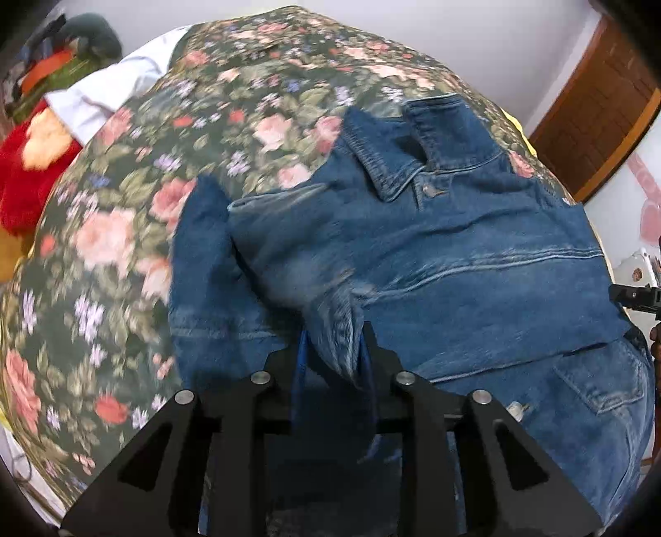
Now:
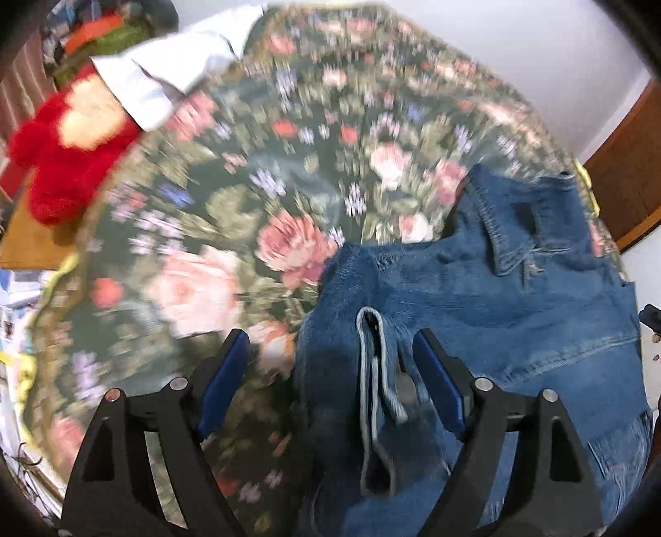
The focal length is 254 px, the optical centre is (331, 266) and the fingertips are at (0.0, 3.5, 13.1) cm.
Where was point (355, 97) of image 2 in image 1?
[244, 86]
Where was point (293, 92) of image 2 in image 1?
[190, 93]
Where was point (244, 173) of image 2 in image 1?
[148, 159]
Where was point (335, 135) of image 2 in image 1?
[224, 118]
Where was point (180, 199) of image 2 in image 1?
[100, 183]
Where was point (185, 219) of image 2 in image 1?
[102, 194]
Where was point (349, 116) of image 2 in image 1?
[237, 101]
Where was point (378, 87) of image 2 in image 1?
[267, 73]
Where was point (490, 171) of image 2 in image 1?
[364, 113]
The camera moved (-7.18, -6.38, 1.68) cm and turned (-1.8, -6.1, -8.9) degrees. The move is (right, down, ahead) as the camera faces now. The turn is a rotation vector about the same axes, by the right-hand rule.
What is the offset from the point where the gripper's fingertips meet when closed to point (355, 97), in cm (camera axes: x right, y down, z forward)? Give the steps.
Match in image 1: (244, 86)
Lens distortion: too large to triangulate
Depth ≈ 23.1 cm
Right of the camera ≈ 2.6 cm
Down from the camera ≈ -18.4 cm
Offset = (right, down, depth) - fingertips = (2.6, -18.4, 23.1) - (0.0, 3.5, 13.1) = (2.6, -21.9, 10.0) cm
If I closed now, would that point be between the fingertips? no
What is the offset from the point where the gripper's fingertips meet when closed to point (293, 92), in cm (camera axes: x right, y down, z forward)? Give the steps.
Match in image 1: (190, 93)
Lens distortion: too large to triangulate
Depth ≈ 21.1 cm
Right of the camera ≈ -3.8 cm
Down from the camera ≈ -17.6 cm
Offset = (right, down, depth) - fingertips = (-3.8, -17.6, 21.1) - (0.0, 3.5, 13.1) = (-3.8, -21.1, 8.0) cm
If I closed now, would that point be between the fingertips? no
